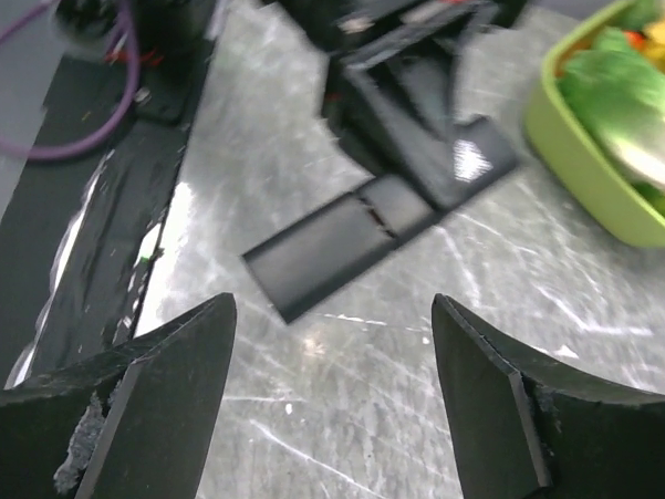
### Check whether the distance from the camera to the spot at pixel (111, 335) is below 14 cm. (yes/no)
No.

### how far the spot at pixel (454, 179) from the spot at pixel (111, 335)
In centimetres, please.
Approx. 29.2 cm.

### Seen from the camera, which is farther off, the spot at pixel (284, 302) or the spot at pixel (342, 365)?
The spot at pixel (342, 365).

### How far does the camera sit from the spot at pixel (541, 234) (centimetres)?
Approx. 48.9 cm.

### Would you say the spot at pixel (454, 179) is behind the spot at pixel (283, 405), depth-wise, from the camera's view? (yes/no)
No.

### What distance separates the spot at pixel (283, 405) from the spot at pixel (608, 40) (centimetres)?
Approx. 48.2 cm.

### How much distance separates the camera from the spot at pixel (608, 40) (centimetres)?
Approx. 43.9 cm.

